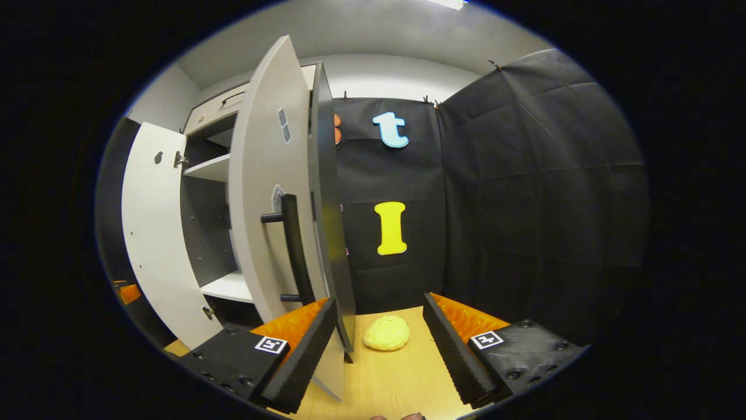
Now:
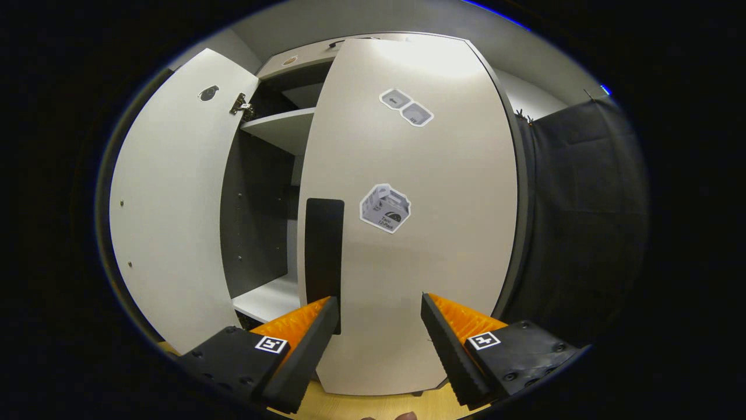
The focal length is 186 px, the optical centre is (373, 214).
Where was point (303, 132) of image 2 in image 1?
[221, 170]
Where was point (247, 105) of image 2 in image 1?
[183, 158]
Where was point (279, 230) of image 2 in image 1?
[224, 237]
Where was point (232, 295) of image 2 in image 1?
[200, 285]
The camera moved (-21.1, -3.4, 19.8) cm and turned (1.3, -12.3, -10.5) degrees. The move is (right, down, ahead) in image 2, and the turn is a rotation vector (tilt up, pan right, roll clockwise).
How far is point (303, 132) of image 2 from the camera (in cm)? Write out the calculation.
In image 1: (221, 170)
Lens distortion: too large to triangulate
Estimated depth ≈ 35.5 cm
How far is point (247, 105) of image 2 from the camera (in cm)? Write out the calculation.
In image 1: (183, 158)
Lens distortion: too large to triangulate
Estimated depth ≈ 26.4 cm
